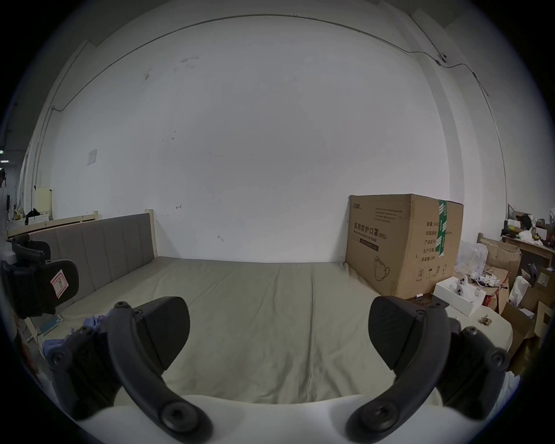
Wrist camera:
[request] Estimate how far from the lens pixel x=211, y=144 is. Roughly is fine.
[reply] 40in
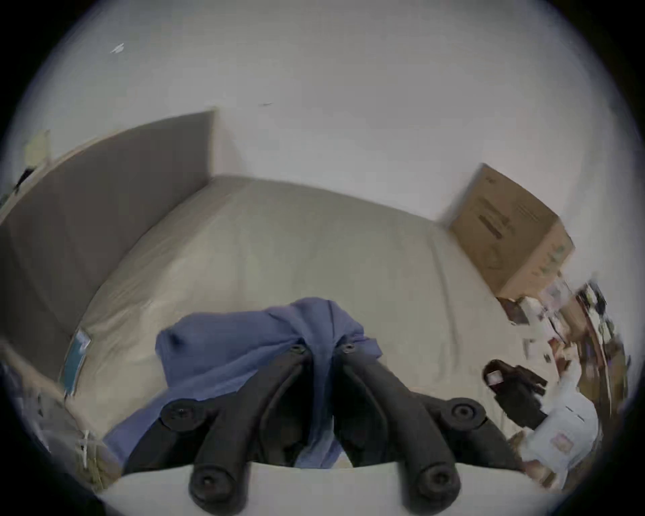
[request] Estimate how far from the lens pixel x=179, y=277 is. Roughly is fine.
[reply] 16in
